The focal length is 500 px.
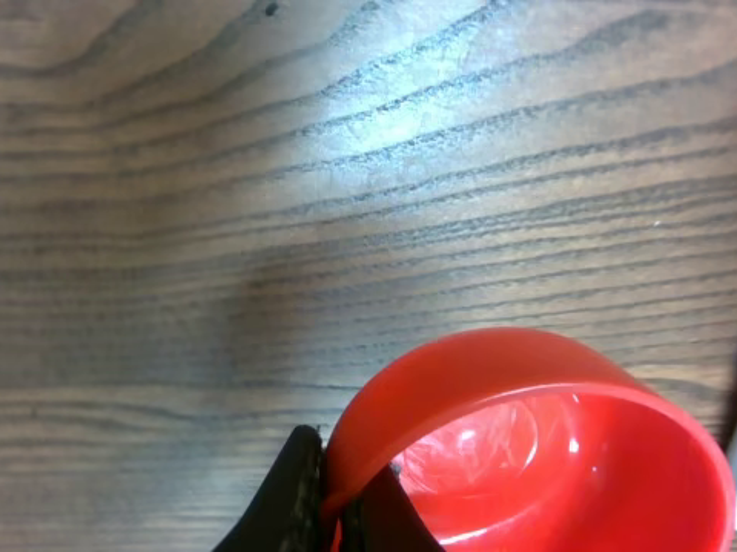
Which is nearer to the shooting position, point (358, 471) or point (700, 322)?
point (358, 471)

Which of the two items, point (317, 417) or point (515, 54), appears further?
point (317, 417)

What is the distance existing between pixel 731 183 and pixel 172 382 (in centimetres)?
19.8

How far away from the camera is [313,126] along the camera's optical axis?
0.476 feet

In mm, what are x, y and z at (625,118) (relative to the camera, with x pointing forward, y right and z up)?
(160, 80, 49)

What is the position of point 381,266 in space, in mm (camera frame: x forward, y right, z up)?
(161, 4, 3)

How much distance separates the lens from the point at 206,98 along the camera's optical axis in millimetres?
138

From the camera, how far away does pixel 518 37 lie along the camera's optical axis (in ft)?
0.483

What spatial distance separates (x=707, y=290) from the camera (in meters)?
0.184

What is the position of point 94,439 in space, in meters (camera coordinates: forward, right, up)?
(0.163, -0.093, -0.056)

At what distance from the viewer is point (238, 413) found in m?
0.169

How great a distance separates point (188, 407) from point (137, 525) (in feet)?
0.175

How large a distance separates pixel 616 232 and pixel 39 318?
0.189 meters

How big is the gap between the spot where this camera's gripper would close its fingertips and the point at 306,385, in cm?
7.6

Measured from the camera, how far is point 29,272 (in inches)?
5.67

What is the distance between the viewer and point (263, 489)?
6.8cm

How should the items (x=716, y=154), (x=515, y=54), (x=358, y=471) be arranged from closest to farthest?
(x=358, y=471), (x=515, y=54), (x=716, y=154)

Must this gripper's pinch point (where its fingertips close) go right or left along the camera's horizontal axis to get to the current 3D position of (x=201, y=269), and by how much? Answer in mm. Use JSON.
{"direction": "left", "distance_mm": 45}

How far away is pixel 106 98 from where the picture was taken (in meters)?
0.134

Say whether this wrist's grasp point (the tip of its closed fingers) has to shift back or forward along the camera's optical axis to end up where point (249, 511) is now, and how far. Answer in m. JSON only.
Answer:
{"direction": "back", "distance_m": 0.032}

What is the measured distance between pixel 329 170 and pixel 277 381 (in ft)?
0.237

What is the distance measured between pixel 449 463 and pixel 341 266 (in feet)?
0.256

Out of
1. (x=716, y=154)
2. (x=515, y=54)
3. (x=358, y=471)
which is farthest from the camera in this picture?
(x=716, y=154)

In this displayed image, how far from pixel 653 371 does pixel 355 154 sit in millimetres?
138

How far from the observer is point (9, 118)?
13.1 centimetres

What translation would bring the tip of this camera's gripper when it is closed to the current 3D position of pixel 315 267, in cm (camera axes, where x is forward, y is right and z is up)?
(6.3, -1.1, 3.7)

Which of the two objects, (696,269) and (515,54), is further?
(696,269)
